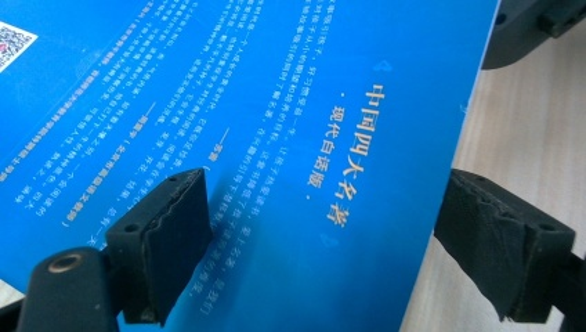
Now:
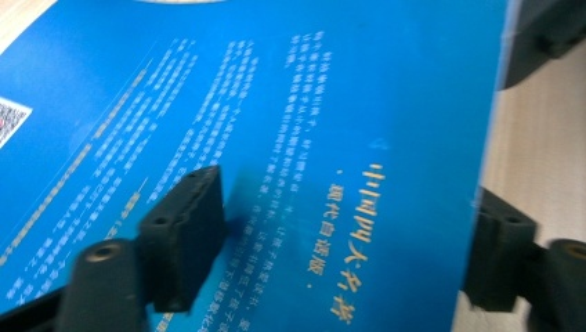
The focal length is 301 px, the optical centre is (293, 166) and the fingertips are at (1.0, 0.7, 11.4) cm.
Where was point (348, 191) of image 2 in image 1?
[349, 112]
